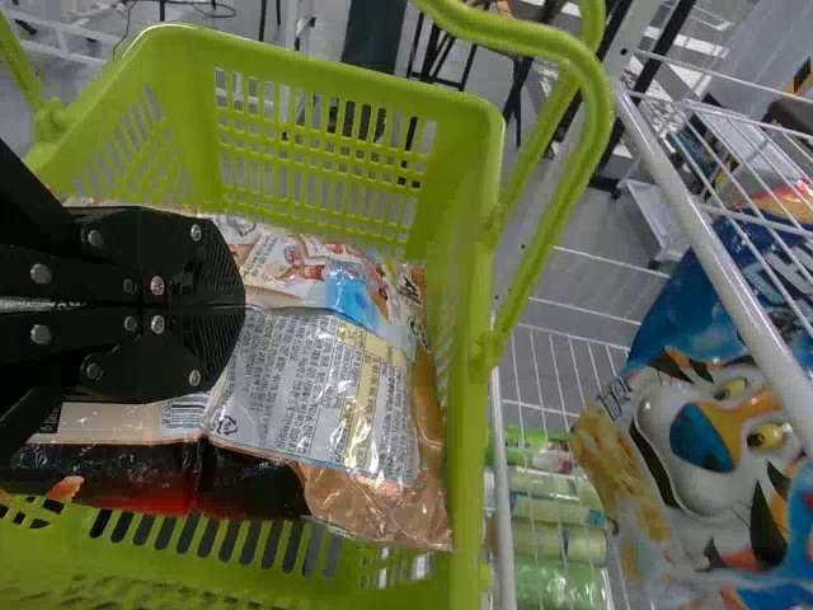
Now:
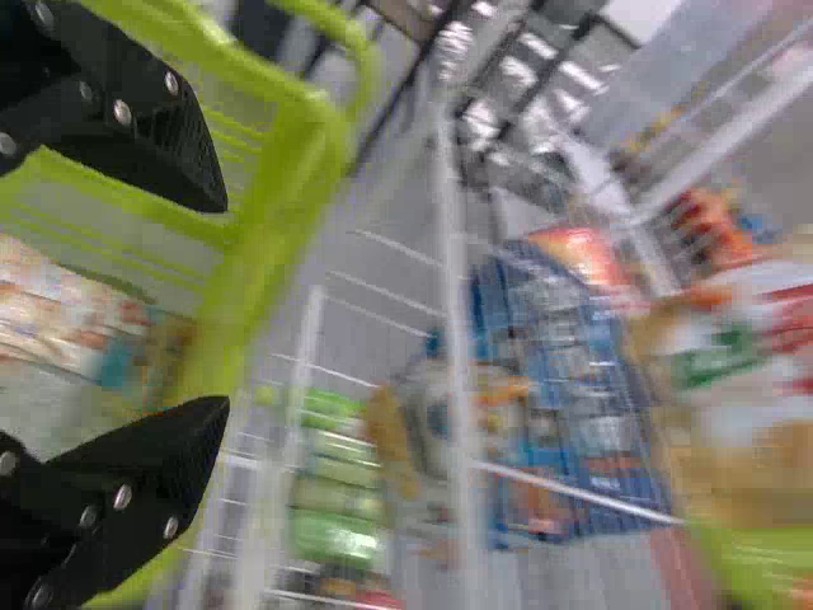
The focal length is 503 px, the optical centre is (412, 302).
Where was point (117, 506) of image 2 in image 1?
on the gripper
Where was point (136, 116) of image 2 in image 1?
on the gripper
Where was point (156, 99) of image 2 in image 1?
on the gripper
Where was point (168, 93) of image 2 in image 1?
on the gripper
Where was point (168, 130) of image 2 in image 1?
on the gripper
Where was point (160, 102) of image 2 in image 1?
on the gripper
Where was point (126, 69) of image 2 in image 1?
on the gripper
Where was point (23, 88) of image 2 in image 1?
on the gripper
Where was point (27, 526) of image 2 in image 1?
on the gripper
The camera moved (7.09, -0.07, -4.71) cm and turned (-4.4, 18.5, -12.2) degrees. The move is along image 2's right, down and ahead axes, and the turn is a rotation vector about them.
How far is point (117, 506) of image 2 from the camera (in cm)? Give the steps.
Match in image 1: it moves with the camera, so can't triangulate
Estimated depth ≈ 11.9 cm
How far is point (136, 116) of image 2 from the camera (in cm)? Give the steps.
Match in image 1: it moves with the camera, so can't triangulate
Estimated depth ≈ 10.4 cm
